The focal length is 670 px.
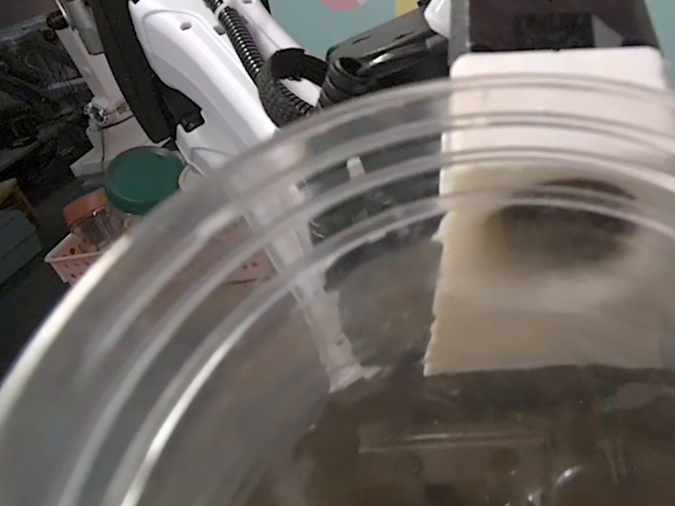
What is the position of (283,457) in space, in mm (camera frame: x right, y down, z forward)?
(-5, 20, 81)

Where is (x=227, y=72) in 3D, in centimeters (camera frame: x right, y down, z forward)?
(-5.7, -9.4, 38.2)

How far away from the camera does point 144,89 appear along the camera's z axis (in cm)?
43.8

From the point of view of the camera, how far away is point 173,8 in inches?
15.54

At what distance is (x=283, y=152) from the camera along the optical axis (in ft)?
0.265

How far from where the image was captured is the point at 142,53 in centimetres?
42.0

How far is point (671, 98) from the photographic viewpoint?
6.1 centimetres

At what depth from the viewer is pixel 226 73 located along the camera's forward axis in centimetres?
38.2

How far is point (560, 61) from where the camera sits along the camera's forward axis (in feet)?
0.269

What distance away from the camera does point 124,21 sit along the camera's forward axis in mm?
413

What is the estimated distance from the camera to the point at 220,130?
0.429 meters
